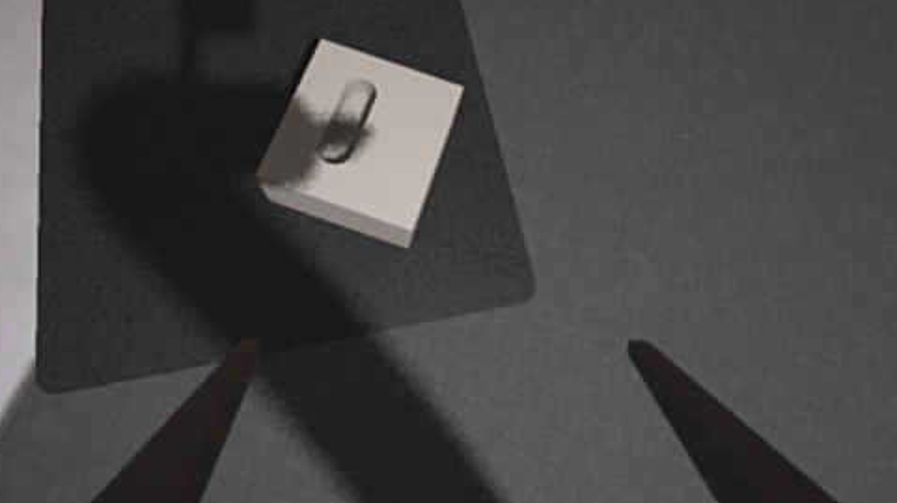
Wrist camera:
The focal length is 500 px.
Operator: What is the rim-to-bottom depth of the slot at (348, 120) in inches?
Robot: 0.8
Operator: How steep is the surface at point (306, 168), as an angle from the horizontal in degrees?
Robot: 0
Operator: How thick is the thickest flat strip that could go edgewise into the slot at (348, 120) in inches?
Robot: 1.0
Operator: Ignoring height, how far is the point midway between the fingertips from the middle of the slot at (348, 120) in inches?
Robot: 7.2
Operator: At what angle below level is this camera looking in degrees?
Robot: 74
